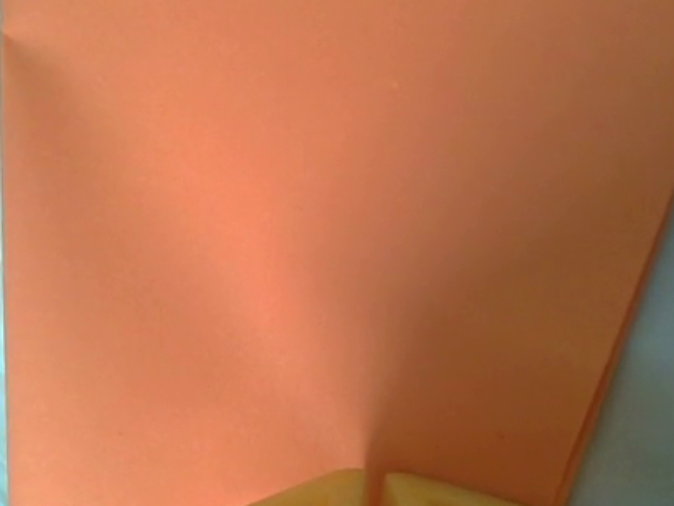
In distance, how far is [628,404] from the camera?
66 millimetres

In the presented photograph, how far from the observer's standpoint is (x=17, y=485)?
0.161m

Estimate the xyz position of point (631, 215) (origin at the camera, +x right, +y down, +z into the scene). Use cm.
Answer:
(2.7, -0.4, 5.8)

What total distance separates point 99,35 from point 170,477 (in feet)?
0.249

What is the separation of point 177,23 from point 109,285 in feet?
0.156

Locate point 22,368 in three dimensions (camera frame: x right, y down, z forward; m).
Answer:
(-0.065, 0.024, 0.139)

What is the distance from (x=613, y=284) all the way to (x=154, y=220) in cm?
6.6

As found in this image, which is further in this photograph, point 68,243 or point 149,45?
point 68,243

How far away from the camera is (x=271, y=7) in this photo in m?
0.074

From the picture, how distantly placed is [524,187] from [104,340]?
8.3 cm

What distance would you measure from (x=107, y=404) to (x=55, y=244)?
31 mm

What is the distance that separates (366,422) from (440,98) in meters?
0.044

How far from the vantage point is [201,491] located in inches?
4.53

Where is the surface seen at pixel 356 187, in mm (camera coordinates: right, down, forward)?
(2, -8, 75)

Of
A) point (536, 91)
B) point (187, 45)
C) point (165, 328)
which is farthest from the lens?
point (165, 328)

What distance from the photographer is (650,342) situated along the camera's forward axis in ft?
0.204

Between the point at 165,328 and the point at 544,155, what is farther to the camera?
the point at 165,328

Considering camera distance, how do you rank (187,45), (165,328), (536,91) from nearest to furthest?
(536,91) → (187,45) → (165,328)

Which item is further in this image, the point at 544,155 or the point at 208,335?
the point at 208,335

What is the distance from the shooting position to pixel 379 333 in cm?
8.0

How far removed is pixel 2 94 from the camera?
0.111 meters

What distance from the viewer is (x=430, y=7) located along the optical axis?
63mm

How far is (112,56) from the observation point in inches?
3.64
